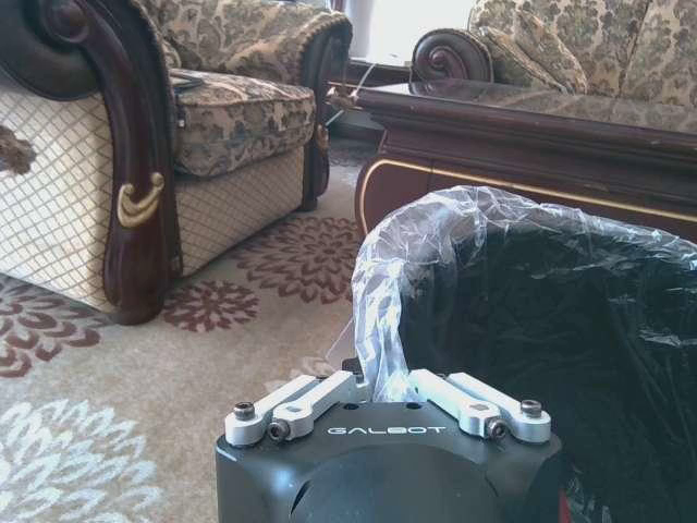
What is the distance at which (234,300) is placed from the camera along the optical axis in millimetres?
1052

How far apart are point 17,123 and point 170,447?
2.107 feet

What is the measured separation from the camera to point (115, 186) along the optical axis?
782 mm

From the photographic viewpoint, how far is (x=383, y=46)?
2642mm

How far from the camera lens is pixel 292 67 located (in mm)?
1293

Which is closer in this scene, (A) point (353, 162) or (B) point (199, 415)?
(B) point (199, 415)

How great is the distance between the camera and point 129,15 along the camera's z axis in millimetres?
697

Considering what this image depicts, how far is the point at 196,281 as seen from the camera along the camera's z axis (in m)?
1.110

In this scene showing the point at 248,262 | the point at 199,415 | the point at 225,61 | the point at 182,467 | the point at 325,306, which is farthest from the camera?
the point at 225,61

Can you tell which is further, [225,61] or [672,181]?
[225,61]

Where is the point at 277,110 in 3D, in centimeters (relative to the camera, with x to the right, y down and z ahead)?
(-18.4, -39.9, 109.1)

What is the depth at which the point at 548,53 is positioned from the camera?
1712 millimetres

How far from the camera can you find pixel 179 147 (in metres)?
0.889

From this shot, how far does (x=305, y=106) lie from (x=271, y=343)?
695mm

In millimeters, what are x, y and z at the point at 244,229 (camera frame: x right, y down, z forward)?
(-301, -110, 1238)

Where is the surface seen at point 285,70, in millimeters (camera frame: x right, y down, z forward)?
(-193, -599, 1303)

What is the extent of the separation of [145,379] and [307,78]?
1003mm

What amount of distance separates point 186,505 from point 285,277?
0.663 m

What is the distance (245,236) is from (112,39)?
63.6cm

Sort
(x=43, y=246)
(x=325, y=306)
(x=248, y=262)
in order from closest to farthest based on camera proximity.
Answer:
1. (x=43, y=246)
2. (x=325, y=306)
3. (x=248, y=262)

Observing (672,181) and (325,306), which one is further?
(325,306)

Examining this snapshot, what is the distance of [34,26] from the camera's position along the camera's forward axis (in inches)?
23.07

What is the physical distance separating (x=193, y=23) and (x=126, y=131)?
89.4 centimetres
